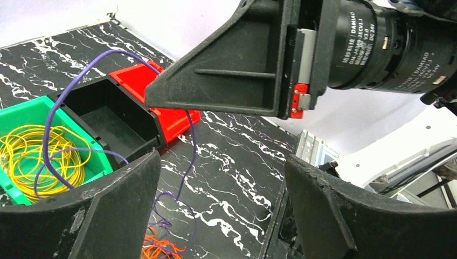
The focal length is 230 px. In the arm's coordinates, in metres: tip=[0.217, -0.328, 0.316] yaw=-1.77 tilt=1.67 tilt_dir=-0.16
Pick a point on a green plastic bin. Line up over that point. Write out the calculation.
Green plastic bin: pixel (29, 113)
Spot straight below the gripper: below the image
Error right in the image ≈ -0.240 m
Error up in the image ≈ 0.190 m
Image right, in the arm's axes = (cos(yaw), sin(yaw)) = (cos(-1.77), sin(-1.77)) = (-0.198, -0.980)
Image up, in the arm's axes = (-sin(yaw), cos(yaw)) = (0.980, -0.198)
Move = error right · image right + error up · image up = -0.240 · (-0.198, -0.980) + 0.190 · (0.980, -0.198) = (0.234, 0.198) m
New position = tip + move = (0.217, -0.328) + (0.234, 0.198) = (0.451, -0.130) m
Distance to move = √(0.234² + 0.198²) = 0.307 m
Lined up already (within 0.02 m)? 0.307 ≥ 0.02, so no
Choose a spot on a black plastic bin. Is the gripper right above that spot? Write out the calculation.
Black plastic bin: pixel (113, 117)
Spot straight below the gripper: below the image
Error right in the image ≈ -0.138 m
Error up in the image ≈ 0.288 m
Image right, in the arm's axes = (cos(yaw), sin(yaw)) = (cos(-1.77), sin(-1.77)) = (-0.198, -0.980)
Image up, in the arm's axes = (-sin(yaw), cos(yaw)) = (0.980, -0.198)
Move = error right · image right + error up · image up = -0.138 · (-0.198, -0.980) + 0.288 · (0.980, -0.198) = (0.310, 0.078) m
New position = tip + move = (0.217, -0.328) + (0.310, 0.078) = (0.527, -0.250) m
Distance to move = √(0.310² + 0.078²) = 0.320 m
Lined up (within 0.02 m)? 0.320 ≥ 0.02, so no
